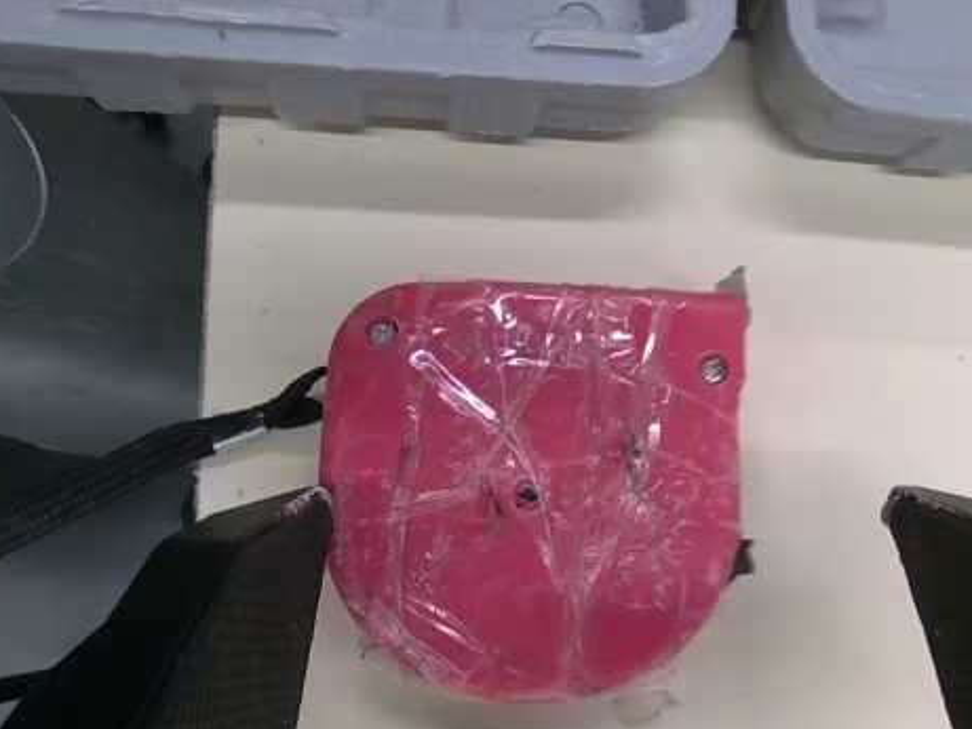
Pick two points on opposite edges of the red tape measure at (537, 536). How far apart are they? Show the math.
Physical size: about 5.5 cm
Edges: (531, 284), (541, 701)
Size in pixels = sqrt((541 - 531)^2 + (701 - 284)^2) = 417 px
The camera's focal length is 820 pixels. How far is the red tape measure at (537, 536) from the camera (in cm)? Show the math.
Distance from the camera = focal length * physical size / size in pixels = 820 * 5.5 / 417 = 10.8 cm
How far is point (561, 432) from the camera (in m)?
0.108
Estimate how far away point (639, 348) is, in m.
0.111
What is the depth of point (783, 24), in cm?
12.0
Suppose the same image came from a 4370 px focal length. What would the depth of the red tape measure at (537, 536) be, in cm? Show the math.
Distance from the camera = focal length * physical size / size in pixels = 4370 * 5.5 / 417 = 57.6 cm
